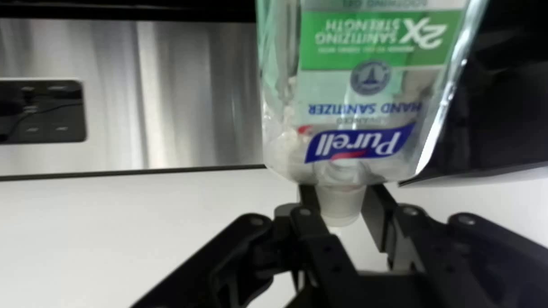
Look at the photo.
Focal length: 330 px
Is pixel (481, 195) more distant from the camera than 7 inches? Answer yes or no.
Yes.

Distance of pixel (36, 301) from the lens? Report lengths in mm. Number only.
373

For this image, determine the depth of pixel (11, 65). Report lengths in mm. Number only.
344

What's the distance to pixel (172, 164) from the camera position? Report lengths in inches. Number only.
14.6

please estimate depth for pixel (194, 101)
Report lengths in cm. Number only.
37.0

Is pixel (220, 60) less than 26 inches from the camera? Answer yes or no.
Yes.

